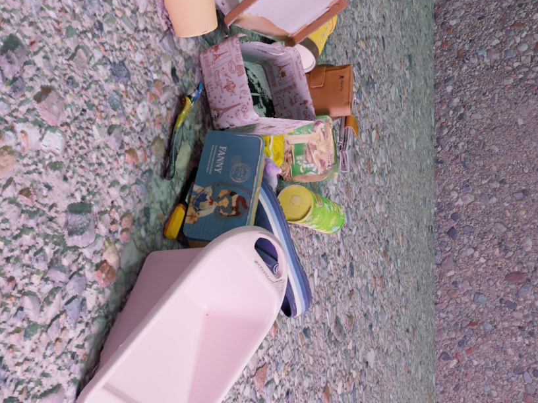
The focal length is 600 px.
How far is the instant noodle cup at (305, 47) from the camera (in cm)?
112.0
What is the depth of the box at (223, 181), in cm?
82.9
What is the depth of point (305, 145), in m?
1.087
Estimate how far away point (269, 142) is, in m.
1.001
